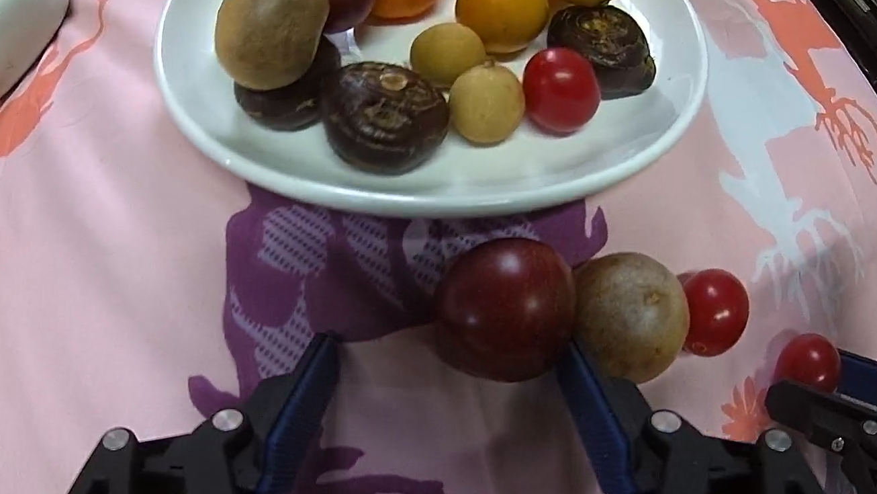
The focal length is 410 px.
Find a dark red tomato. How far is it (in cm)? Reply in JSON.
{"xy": [505, 316], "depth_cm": 9.7}
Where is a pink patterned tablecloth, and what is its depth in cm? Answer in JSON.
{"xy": [109, 276], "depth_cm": 12.3}
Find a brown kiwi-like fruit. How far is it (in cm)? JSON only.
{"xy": [271, 28], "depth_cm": 9.9}
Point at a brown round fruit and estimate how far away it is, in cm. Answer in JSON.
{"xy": [634, 316], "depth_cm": 10.6}
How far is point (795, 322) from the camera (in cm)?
13.6
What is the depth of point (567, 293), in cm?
10.2
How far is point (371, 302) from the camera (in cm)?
12.9
